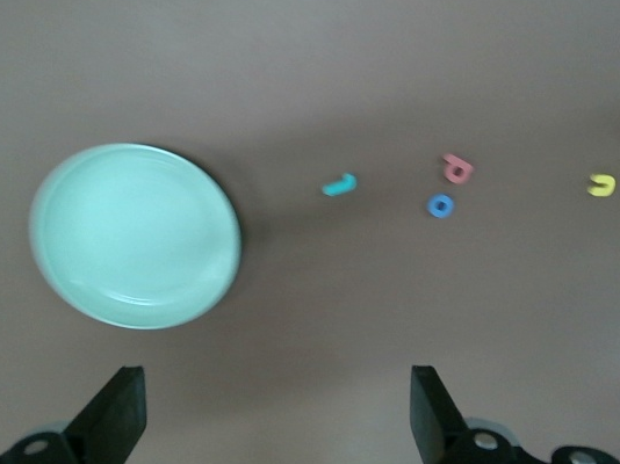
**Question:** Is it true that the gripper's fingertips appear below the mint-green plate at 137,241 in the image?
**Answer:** yes

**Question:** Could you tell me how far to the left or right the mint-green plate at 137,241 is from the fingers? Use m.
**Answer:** left 0.168 m

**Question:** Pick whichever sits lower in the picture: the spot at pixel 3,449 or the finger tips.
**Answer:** the spot at pixel 3,449

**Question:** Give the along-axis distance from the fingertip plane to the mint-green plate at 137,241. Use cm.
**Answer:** ~30.6 cm

